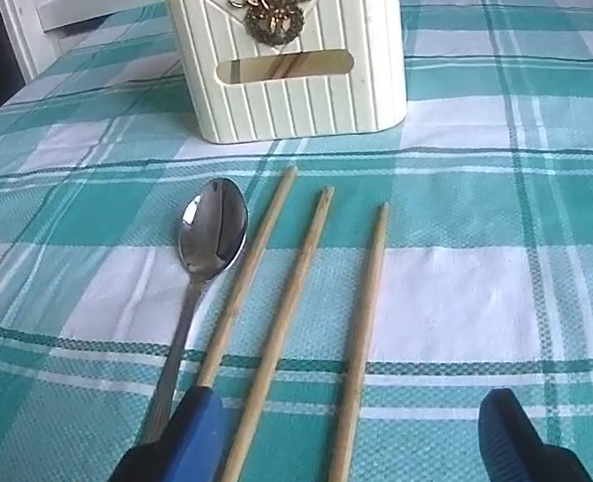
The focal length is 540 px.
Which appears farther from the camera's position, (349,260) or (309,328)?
(349,260)

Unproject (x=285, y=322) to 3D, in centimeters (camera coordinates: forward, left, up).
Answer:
(25.1, 0.5, -3.8)

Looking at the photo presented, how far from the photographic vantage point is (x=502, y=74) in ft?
1.383

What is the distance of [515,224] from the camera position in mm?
278

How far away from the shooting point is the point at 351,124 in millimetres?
374

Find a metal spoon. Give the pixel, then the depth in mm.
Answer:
[202,253], 289 mm

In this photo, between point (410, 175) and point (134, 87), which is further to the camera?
point (134, 87)

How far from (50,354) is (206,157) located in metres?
0.189

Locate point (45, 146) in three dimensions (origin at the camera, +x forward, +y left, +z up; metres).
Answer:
(0.475, 0.247, 0.092)

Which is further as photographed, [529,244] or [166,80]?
[166,80]

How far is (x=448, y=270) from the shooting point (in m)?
0.261

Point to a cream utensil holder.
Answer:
(295,55)

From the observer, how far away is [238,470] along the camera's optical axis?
195 millimetres

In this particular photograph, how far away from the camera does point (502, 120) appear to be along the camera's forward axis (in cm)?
36.5

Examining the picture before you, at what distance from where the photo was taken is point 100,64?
0.650m

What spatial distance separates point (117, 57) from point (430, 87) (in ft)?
1.424

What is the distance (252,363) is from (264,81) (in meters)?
0.208

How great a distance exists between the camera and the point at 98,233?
34.3 cm

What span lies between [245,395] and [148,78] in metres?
0.434
